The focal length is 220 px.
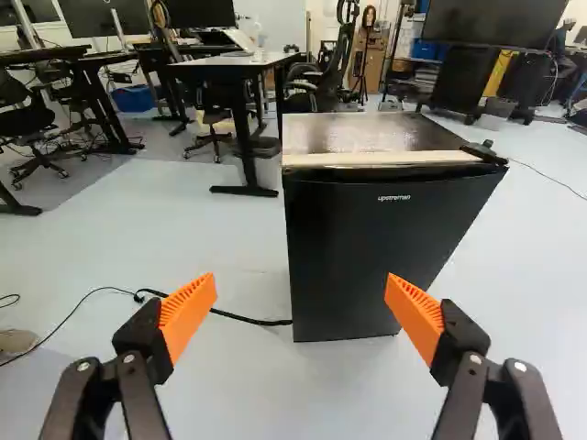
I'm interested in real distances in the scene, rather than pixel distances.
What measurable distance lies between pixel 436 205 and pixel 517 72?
172.39 inches

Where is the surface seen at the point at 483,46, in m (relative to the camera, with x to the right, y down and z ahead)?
(2.159, -2.213, 2.508)

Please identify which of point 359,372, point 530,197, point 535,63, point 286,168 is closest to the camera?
point 286,168

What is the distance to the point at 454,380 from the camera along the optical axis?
3.69 inches

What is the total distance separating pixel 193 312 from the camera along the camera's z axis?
0.475 feet

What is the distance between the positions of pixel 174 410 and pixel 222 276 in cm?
56.8

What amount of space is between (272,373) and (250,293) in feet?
1.234

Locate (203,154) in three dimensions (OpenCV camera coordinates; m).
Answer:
(-1.105, -0.847, 2.411)

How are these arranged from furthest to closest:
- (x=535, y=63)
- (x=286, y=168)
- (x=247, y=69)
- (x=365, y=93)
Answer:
(x=365, y=93)
(x=535, y=63)
(x=247, y=69)
(x=286, y=168)

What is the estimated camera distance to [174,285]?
3.695ft

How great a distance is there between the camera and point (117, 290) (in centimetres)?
110.1

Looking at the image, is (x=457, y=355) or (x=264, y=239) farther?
(x=264, y=239)

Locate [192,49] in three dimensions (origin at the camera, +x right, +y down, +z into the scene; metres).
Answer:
(-0.955, -1.568, 1.840)

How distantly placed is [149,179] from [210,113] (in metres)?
0.847

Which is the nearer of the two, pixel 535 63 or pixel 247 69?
pixel 247 69

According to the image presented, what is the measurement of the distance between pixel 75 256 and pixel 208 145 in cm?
180.3

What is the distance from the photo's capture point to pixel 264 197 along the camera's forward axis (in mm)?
1745

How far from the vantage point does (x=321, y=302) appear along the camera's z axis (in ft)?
2.365

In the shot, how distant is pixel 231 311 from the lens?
102.1cm

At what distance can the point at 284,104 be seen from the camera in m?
1.952

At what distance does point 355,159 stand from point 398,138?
0.176 m

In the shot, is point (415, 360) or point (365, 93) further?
point (365, 93)

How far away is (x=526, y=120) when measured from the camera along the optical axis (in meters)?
3.249
